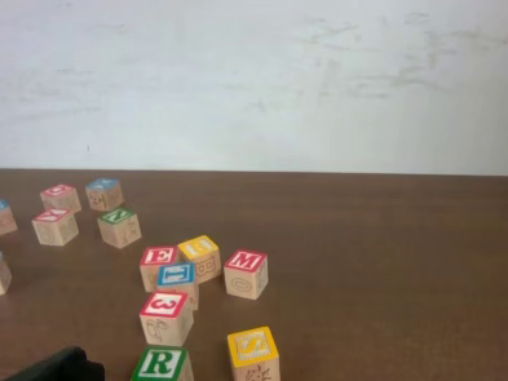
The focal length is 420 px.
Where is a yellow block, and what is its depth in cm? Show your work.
Position in the image: (252, 345)
Opposite edges: (231, 351), (272, 342)
Apparent size = √((272 - 231)² + (351 - 342)²) = 42 px
Real size ≈ 2.9 cm
Depth = focal length · real size / apparent size = 420 · 2.9 / 42 = 29.0 cm
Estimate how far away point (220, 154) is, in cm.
62.5
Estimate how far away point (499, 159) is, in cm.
59.8
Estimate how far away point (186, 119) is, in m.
0.60
